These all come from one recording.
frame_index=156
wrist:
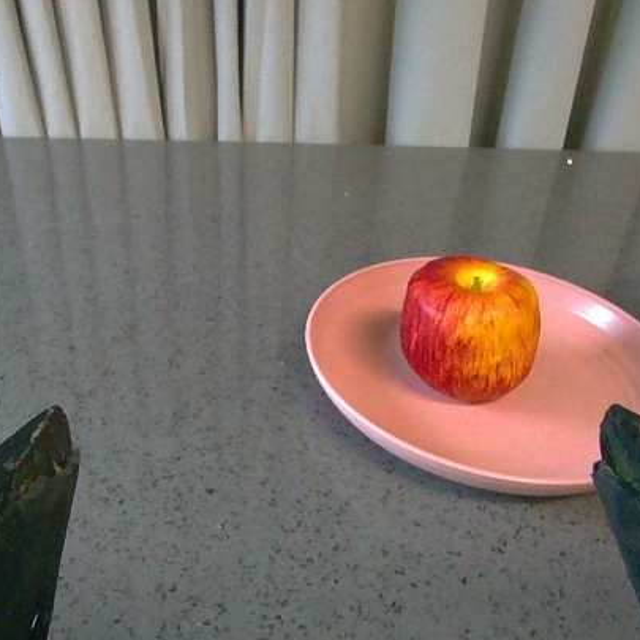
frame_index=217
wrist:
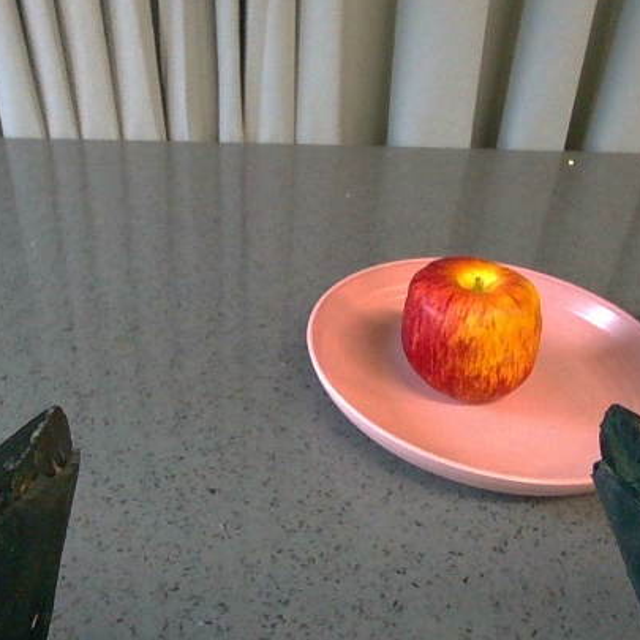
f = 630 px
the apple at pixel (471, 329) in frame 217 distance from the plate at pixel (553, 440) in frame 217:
7.3 cm
